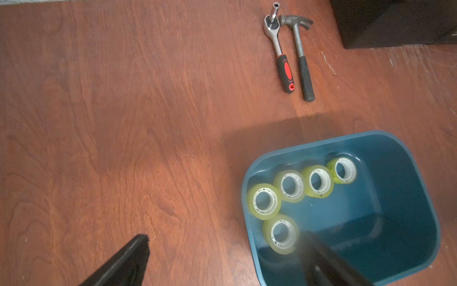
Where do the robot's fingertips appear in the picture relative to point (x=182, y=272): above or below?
Above

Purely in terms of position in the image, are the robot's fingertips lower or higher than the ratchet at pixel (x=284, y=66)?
Lower

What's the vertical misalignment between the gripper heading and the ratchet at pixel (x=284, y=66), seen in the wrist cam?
Up: 7.7 cm

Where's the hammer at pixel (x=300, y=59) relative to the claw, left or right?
Right

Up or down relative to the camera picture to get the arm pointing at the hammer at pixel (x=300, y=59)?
Up

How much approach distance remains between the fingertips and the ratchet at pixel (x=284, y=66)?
Approximately 25.7 cm

